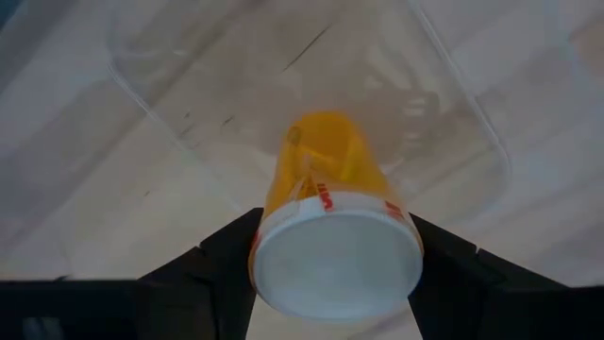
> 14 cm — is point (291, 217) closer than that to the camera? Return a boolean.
True
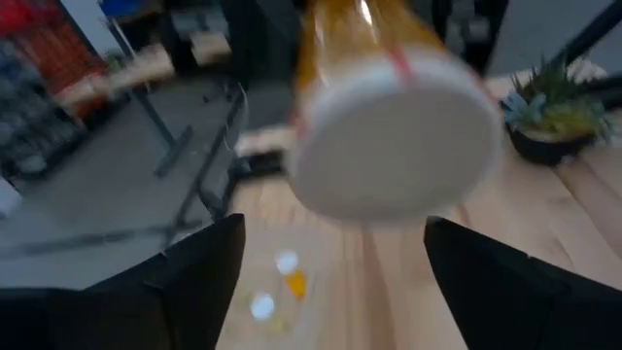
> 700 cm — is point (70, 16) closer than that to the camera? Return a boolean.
True
